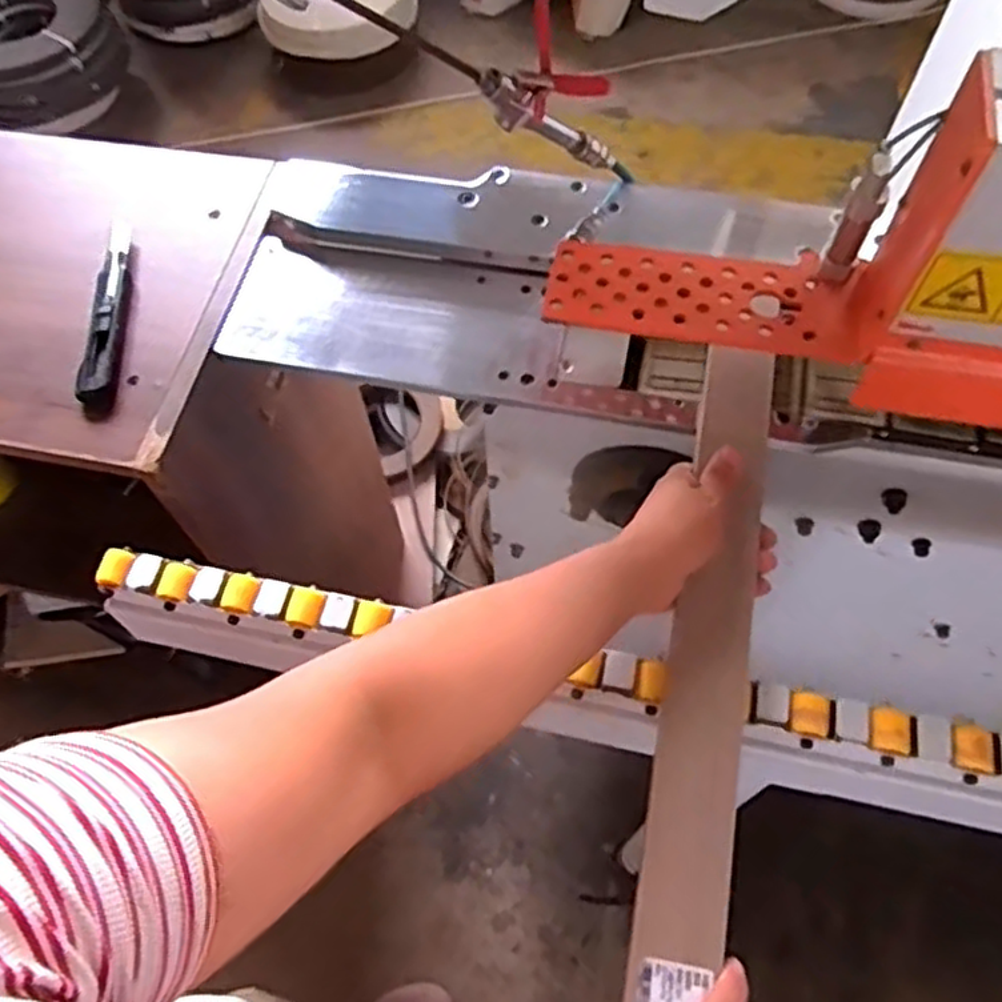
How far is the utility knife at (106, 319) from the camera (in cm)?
72.3
